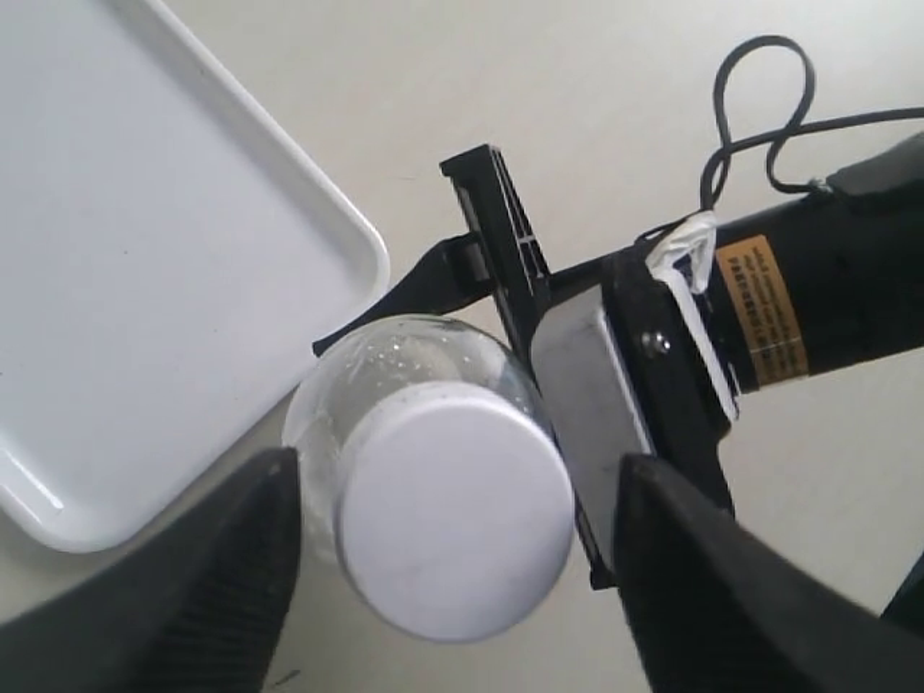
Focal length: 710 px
Left of the end effector or right of it, where's the tray at (145, 262)? Tell me briefly.
Left for the tray at (145, 262).

Estimate the straight-line distance from the gripper tips to the cap at (454, 513). [mm] Answer in a sentence.
Distance is 3 mm.

Compute the distance along the gripper's forward axis from the finger tips to the tray at (145, 262). [mm] Tell me briefly.
Approx. 217 mm.

